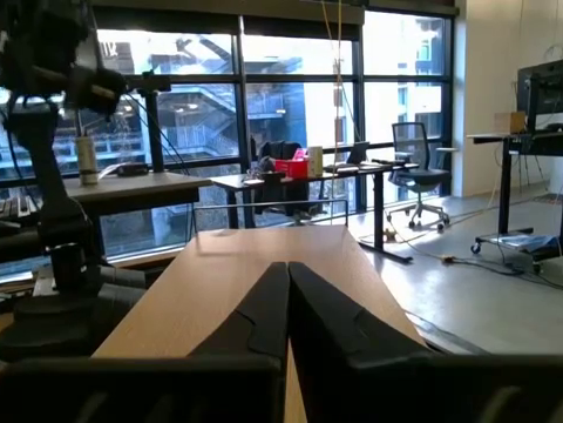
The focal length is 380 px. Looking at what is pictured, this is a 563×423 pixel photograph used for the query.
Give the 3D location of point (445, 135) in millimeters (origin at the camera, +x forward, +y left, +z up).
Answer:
(4789, -1987, 925)

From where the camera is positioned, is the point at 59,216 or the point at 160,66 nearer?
the point at 59,216

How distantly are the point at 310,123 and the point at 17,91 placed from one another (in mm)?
3725

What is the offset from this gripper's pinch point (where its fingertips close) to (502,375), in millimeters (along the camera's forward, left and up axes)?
(-73, -18, 4)

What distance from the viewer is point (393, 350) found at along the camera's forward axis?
6.2 cm

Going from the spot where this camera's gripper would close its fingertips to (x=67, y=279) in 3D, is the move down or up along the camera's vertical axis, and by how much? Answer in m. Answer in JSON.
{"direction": "down", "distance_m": 0.106}

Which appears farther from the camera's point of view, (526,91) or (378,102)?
(378,102)

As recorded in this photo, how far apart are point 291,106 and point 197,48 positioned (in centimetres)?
107.6

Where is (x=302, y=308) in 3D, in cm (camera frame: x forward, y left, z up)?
(8.4, -0.4, -2.1)

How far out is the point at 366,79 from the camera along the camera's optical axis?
422.9 cm

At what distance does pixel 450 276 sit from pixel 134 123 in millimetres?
2747

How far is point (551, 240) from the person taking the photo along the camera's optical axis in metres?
3.043

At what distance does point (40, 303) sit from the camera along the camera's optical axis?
0.609m

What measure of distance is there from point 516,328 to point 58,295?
2283mm

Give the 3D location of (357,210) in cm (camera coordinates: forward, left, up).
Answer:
(412.6, -79.7, 0.6)

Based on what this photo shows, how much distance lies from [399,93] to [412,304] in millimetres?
2817

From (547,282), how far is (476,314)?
75.9 centimetres

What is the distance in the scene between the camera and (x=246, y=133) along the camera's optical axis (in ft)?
12.148

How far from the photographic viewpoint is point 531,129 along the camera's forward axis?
9.645 ft

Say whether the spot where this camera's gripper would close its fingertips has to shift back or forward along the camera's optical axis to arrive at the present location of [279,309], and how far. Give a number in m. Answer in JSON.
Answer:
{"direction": "back", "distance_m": 0.034}

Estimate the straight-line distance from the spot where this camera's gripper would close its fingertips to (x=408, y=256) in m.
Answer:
3.318

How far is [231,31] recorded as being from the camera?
11.417 ft

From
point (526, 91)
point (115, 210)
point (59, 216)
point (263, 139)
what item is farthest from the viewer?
point (263, 139)

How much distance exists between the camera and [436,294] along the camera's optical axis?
8.471 ft

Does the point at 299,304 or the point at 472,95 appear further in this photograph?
the point at 472,95

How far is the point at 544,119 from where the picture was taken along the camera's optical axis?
302.7 centimetres

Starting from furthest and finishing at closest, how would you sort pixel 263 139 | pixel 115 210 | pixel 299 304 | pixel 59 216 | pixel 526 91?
pixel 263 139 → pixel 526 91 → pixel 115 210 → pixel 59 216 → pixel 299 304
